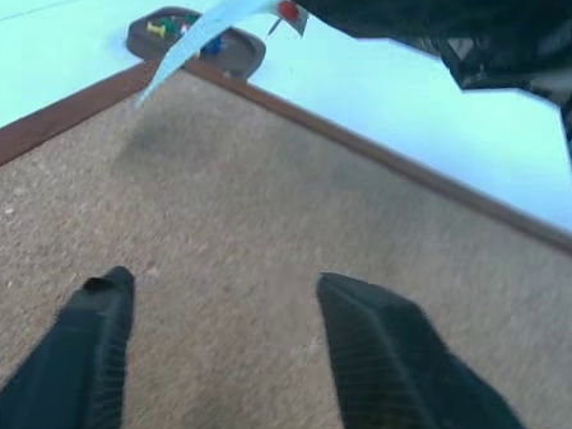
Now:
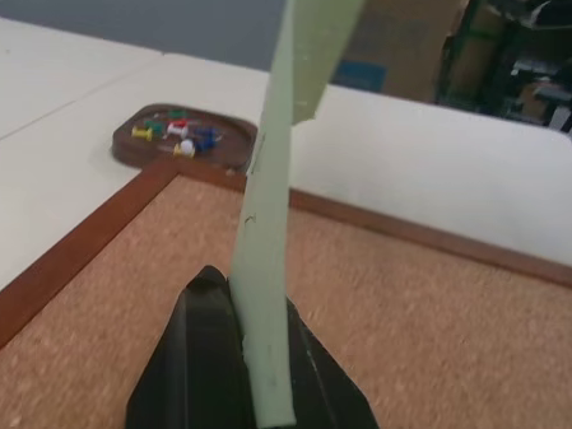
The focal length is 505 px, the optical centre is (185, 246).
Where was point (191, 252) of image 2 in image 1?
[176, 128]
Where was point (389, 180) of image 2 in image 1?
[373, 112]
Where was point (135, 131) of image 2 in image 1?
[150, 27]
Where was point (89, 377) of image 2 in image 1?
[71, 196]
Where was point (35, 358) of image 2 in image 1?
[29, 175]
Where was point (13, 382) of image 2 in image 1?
[10, 187]
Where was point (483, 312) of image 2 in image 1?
[411, 219]
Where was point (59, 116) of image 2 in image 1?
[82, 2]
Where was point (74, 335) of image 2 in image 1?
[64, 166]
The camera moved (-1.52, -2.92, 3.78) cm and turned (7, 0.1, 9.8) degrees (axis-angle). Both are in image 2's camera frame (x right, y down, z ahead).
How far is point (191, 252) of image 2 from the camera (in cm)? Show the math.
In image 1: (176, 128)
Lens distortion: small
With the camera's turn undone = (176, 128) rotated by (-7, -0.1, -9.8) degrees = (161, 195)
Shift in y = 195 - 252 = -57 px
Pixels from centre = 195 - 246 = -51 px
Depth = (focal length × move down - pixels from centre × move ahead) / shift = (505 × (-2.92) - (-51) × 3.78) / (-57) = (-1474.6 - (-192.78)) / (-57) = -1281.82 / (-57) = 22.5 cm
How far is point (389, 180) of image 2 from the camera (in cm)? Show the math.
In image 1: (373, 112)
Lens distortion: small
With the camera's turn undone = (373, 112) rotated by (-7, -0.1, -9.8) degrees = (347, 147)
Shift in x = 347 - 389 = -42 px
Pixels from centre = 347 - 185 = 162 px
Depth = (focal length × move right - pixels from centre × move ahead) / shift = (505 × (-1.52) - 162 × 3.78) / (-42) = (-767.6 - 612.36) / (-42) = -1379.96 / (-42) = 32.9 cm
